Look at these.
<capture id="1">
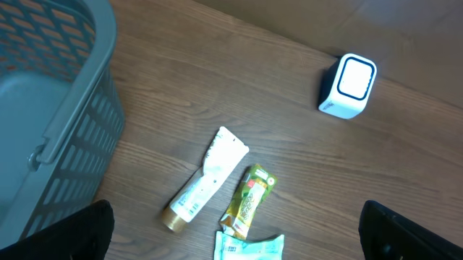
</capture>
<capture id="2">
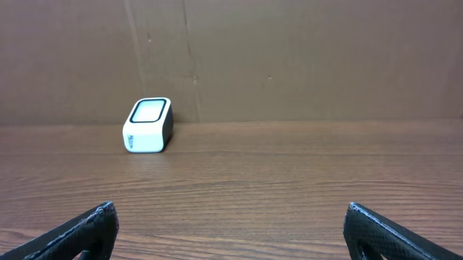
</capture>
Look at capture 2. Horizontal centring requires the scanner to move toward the right.
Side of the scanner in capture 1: right.
